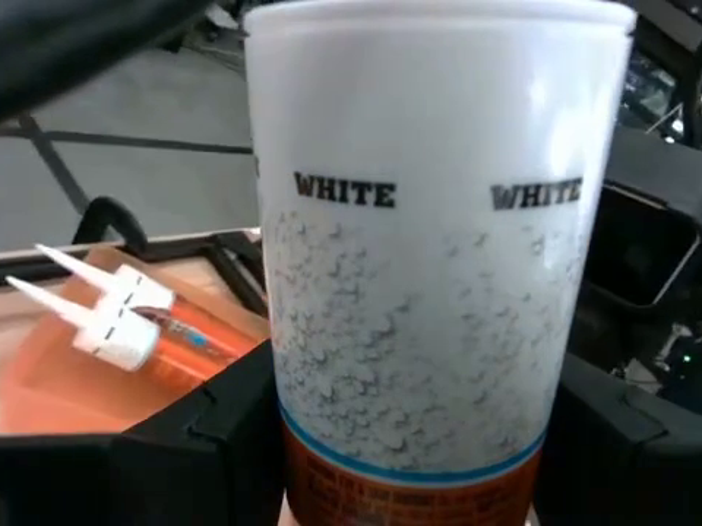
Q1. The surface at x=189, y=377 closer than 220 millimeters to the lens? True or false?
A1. false

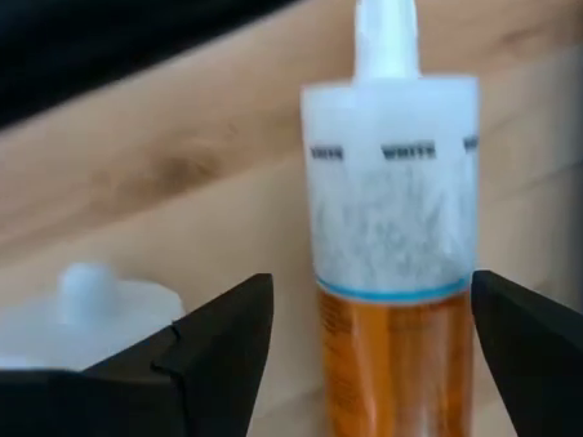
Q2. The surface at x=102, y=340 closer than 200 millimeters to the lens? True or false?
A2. true

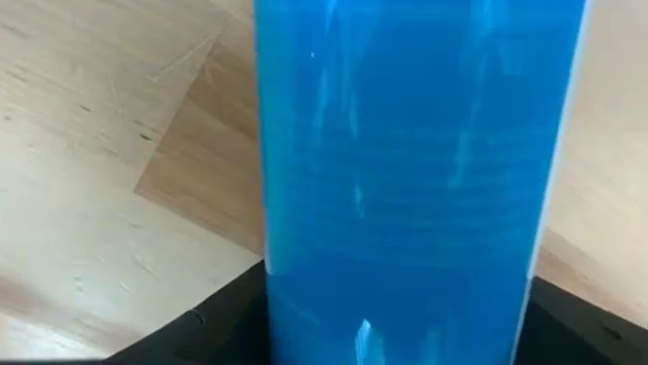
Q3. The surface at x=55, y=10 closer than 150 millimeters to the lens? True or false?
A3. true

